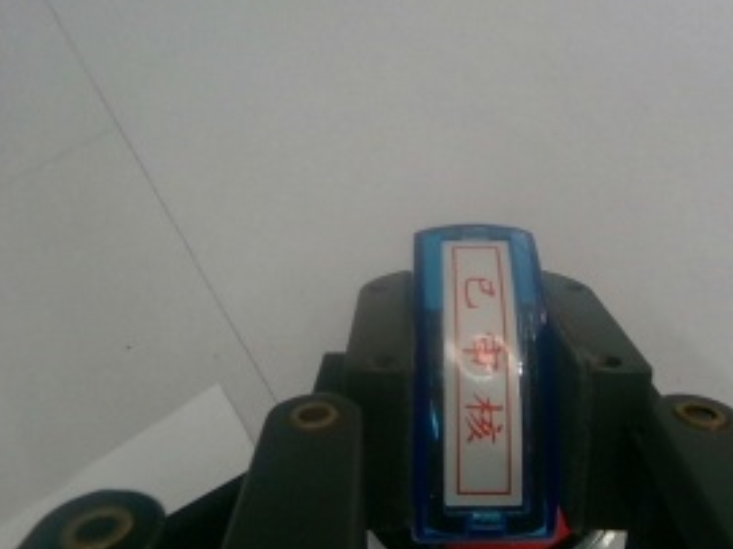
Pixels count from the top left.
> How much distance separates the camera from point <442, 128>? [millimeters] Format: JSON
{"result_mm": 192}
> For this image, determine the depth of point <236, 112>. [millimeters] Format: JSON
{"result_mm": 204}
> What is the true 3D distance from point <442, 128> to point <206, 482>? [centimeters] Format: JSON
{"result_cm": 12.6}
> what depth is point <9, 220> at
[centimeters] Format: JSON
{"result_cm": 19.5}
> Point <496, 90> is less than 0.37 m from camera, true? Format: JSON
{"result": true}
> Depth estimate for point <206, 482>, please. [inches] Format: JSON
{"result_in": 6.0}
